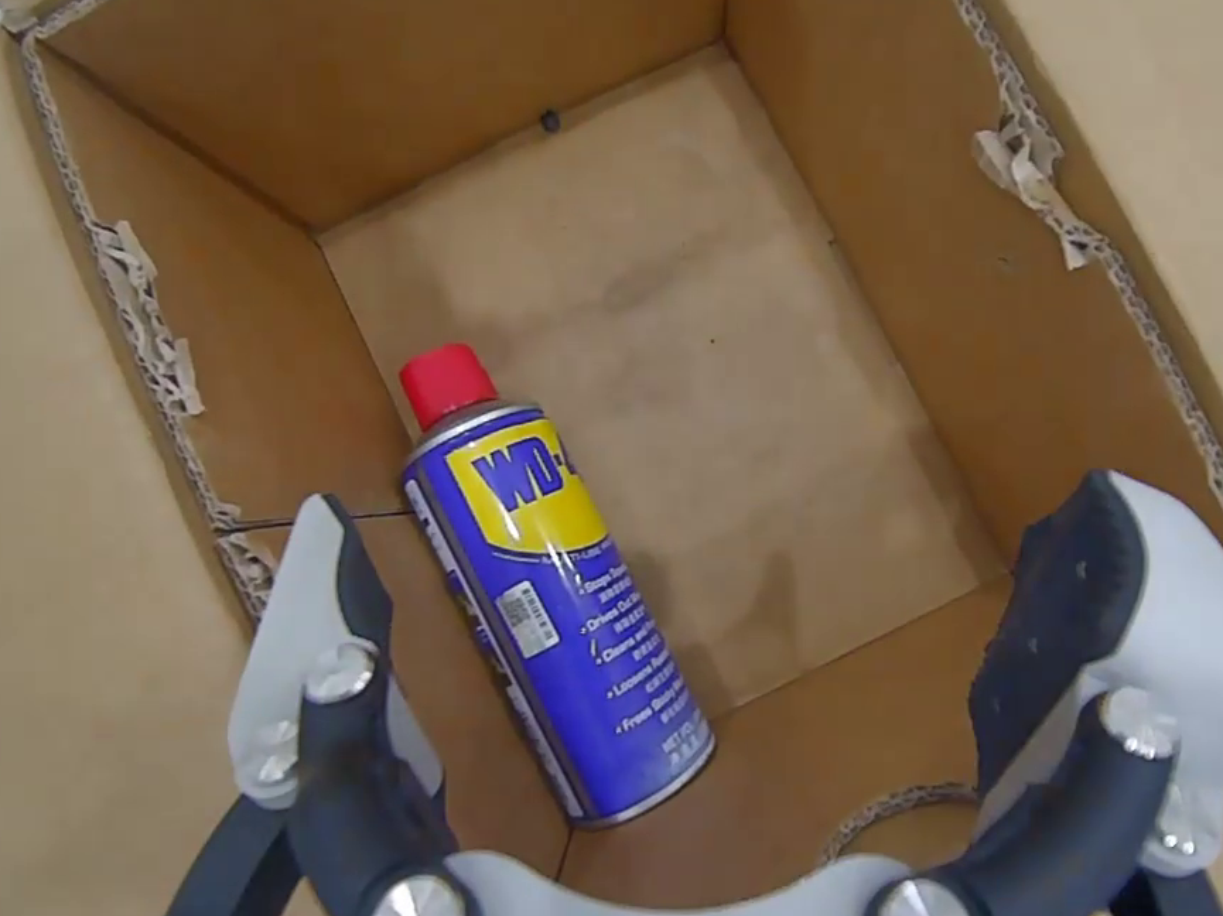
Input: Would the can at pixel (549, 594) make it through a 12 centimetres-wide passage? True or false?
Output: True
Input: longest dimension the can at pixel (549, 594)
I need it in cm. Don't use digits.
Output: Twenty centimetres
Input: Say the depth of the can at pixel (549, 594). I need it in cm. Don't use digits.
Output: Twenty-five centimetres
